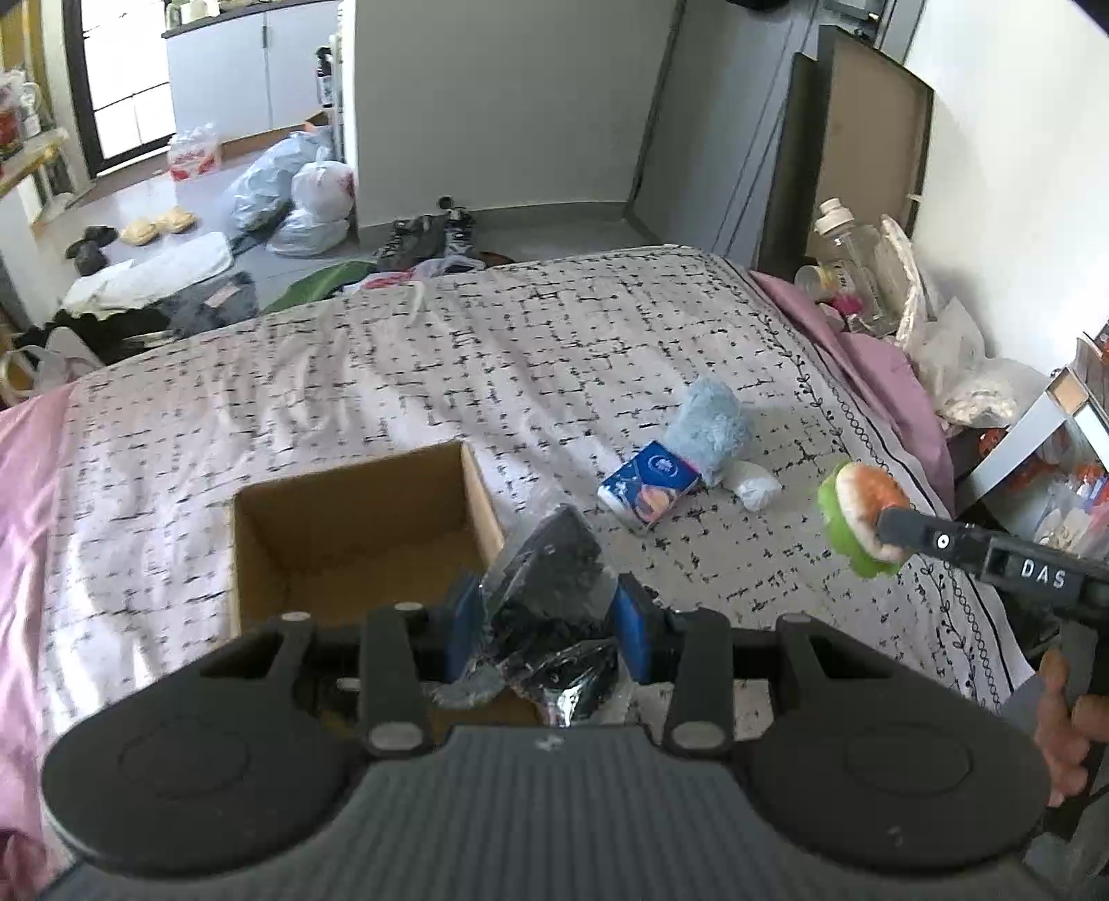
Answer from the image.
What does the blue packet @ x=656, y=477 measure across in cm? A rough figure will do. around 5 cm
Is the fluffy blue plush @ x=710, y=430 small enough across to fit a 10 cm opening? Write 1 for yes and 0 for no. 1
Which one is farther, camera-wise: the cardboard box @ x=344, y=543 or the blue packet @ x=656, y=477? the blue packet
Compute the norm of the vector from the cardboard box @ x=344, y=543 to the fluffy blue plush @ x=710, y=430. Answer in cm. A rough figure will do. around 30 cm
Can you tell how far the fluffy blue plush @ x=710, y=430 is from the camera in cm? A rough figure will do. around 41 cm
